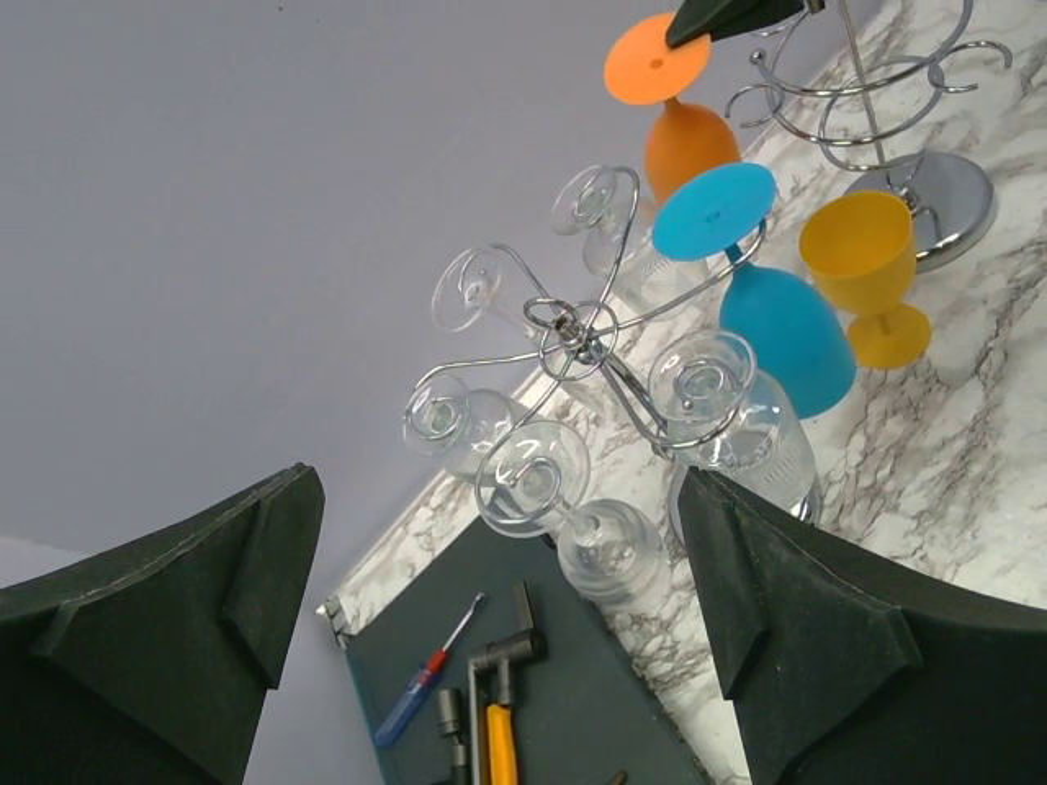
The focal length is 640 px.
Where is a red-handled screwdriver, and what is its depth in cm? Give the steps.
Position in the image: (427, 677)
Edge pixels: (379, 746), (484, 594)
Size in the image = √((484 - 379)² + (746 - 594)²) = 185 px
Real size ≈ 19.4 cm
Distance from the camera = focal length · real size / size in the image = 640 · 19.4 / 185 = 67.1 cm
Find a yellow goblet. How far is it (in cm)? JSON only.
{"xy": [856, 244], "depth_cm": 53.8}
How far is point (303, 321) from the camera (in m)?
0.691
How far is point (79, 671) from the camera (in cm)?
7.0
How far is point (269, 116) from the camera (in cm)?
57.0
